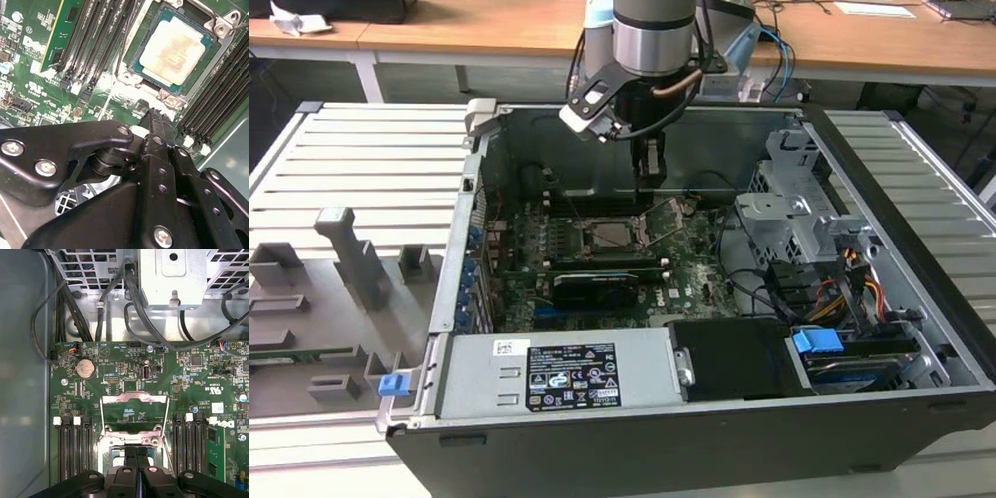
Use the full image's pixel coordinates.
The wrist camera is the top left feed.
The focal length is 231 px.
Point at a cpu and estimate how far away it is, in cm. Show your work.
Position in the image: (174, 49)
Endpoints: (157, 80), (188, 25)
Apparent span = √((188 - 157)² + (80 - 25)²) = 63 px
True span ≈ 4.9 cm
Distance from the camera = focal length × true span / apparent span = 231 × 4.9 / 63 = 18.0 cm
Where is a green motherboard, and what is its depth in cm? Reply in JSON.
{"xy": [42, 69], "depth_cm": 17.1}
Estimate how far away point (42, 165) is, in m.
0.069
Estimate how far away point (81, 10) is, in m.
0.173
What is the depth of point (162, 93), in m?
0.210
